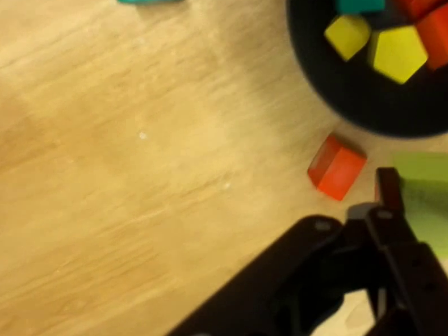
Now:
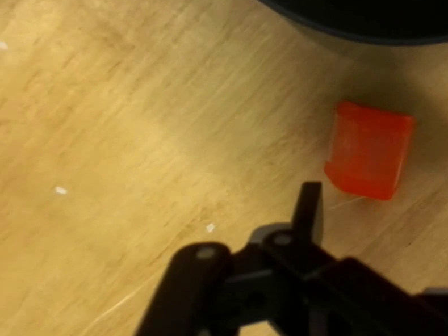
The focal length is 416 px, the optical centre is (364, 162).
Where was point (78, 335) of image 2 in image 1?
[115, 226]
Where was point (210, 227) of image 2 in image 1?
[227, 185]
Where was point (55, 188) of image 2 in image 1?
[140, 133]
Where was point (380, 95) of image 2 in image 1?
[353, 138]
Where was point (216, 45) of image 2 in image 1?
[270, 82]
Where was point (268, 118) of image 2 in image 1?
[285, 131]
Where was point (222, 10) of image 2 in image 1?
[281, 65]
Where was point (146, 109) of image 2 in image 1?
[215, 104]
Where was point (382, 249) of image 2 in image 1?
hidden
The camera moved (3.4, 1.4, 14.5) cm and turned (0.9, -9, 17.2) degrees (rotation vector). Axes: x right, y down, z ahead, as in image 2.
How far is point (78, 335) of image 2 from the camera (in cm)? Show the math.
Same point in image 1: (115, 226)
Lens distortion: small
Corrected for the turn = (115, 226) rotated by (-0.9, 9, -17.2) degrees = (223, 285)
Shift in x = 223 − 78 = 145 px
Pixels from centre = 223 − 364 = -141 px
Depth = (focal length × move right − pixels from centre × move ahead) ÷ shift = (416 × 3.4 − (-141) × 14.5) ÷ 145 = (1414.4 − (-2044.5)) ÷ 145 = 3458.9 ÷ 145 = 23.9 cm
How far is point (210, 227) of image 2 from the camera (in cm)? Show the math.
Same point in image 1: (227, 185)
Lens distortion: small
Corrected for the turn = (227, 185) rotated by (-0.9, 9, -17.2) degrees = (309, 219)
Shift in x = 309 − 210 = 99 px
Pixels from centre = 309 − 364 = -55 px
Depth = (focal length × move right − pixels from centre × move ahead) ÷ shift = (416 × 3.4 − (-55) × 14.5) ÷ 99 = (1414.4 − (-797.5)) ÷ 99 = 2211.9 ÷ 99 = 22.3 cm
